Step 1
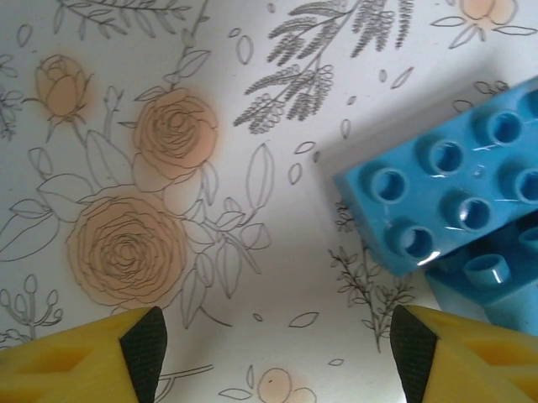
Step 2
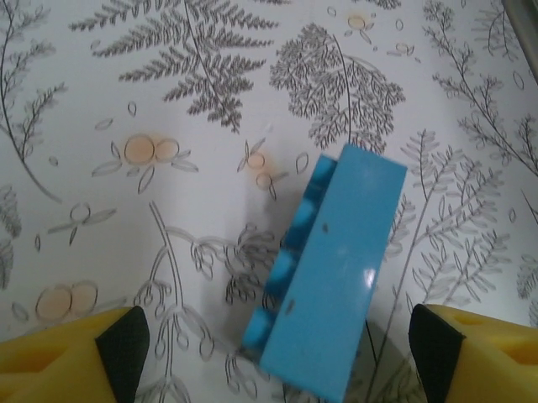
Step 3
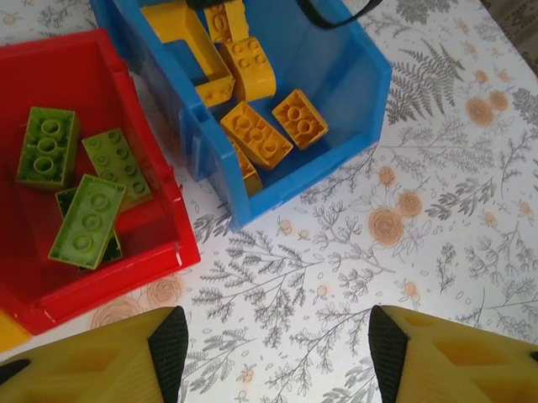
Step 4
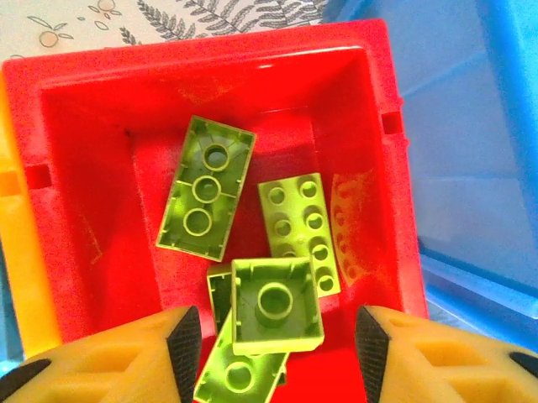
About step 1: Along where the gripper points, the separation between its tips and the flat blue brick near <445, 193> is 7 mm.
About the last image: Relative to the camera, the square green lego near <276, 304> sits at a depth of 133 mm.
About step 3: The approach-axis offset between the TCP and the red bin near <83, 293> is 101 mm.
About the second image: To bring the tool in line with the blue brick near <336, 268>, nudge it right.
